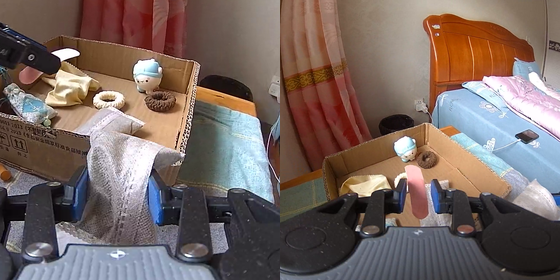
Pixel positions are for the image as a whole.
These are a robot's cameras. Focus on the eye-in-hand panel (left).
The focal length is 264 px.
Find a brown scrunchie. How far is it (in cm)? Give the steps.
Position in the image: (159, 102)
Endpoints: (144, 101), (176, 101)
Apparent size = 176 - 144 = 32 px
Physical size: about 4.8 cm
Depth = focal length * physical size / apparent size = 264 * 4.8 / 32 = 39.6 cm
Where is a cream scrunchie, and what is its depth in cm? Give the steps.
Position in the image: (109, 100)
Endpoints: (93, 99), (124, 100)
Apparent size = sqrt((124 - 93)^2 + (100 - 99)^2) = 31 px
Physical size: about 4.6 cm
Depth = focal length * physical size / apparent size = 264 * 4.6 / 31 = 39.2 cm
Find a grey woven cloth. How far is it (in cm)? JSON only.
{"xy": [121, 163], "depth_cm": 13.7}
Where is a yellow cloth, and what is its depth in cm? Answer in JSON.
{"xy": [70, 89], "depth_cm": 36.1}
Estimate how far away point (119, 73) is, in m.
0.465
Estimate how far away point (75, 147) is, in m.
0.241
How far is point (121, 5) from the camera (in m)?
0.826
